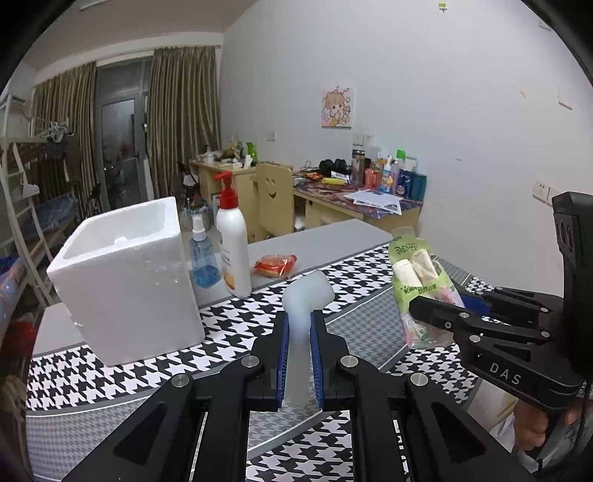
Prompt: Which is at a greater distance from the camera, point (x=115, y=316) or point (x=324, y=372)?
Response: Seen from the camera, of point (x=115, y=316) and point (x=324, y=372) the further one is point (x=115, y=316).

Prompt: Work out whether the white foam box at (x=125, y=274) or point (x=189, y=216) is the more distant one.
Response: In terms of distance to the camera, between the white foam box at (x=125, y=274) and point (x=189, y=216) the larger belongs to point (x=189, y=216).

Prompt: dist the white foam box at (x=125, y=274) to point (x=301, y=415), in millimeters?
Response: The white foam box at (x=125, y=274) and point (x=301, y=415) are 235 millimetres apart.

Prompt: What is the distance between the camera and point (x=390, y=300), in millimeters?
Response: Seen from the camera, point (x=390, y=300) lies at a depth of 376 millimetres.

